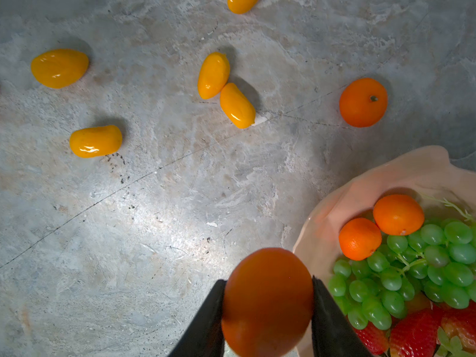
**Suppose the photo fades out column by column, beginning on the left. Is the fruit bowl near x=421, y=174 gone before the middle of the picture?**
No.

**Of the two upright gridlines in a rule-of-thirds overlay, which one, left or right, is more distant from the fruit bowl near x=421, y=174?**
Left.

